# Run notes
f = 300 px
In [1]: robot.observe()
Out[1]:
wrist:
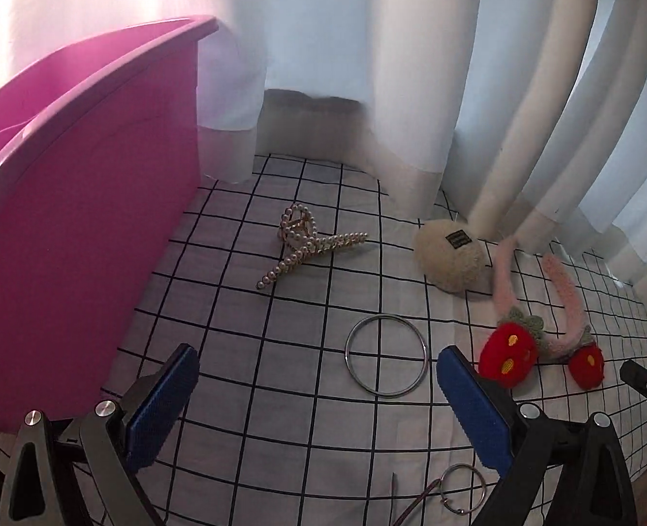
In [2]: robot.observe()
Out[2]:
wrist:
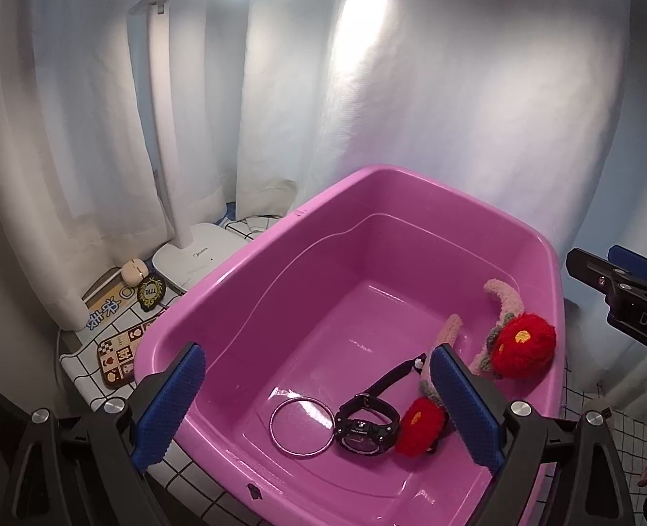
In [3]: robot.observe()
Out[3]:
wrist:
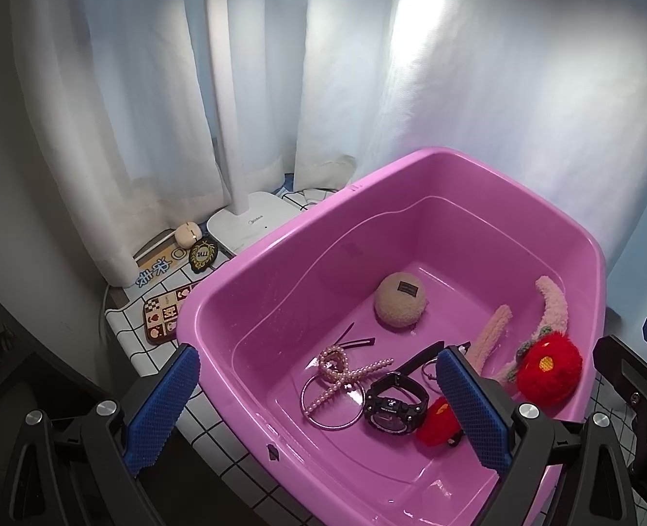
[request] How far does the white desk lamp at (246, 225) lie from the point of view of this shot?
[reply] 46.8 centimeters
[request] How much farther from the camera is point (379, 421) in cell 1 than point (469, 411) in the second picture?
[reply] 12.5 centimeters
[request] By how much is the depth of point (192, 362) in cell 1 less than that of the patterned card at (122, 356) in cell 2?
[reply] 21.2 centimeters
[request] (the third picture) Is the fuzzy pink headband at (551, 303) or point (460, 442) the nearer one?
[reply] the fuzzy pink headband at (551, 303)
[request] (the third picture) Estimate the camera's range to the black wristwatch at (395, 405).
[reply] 25.2 centimeters
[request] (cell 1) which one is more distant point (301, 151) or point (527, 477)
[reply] point (301, 151)
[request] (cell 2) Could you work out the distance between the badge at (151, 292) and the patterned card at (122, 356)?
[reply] 11.4 centimeters
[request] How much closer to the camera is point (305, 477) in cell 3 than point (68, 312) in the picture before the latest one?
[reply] 18.9 centimeters
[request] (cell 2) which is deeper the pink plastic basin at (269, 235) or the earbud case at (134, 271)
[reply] the earbud case
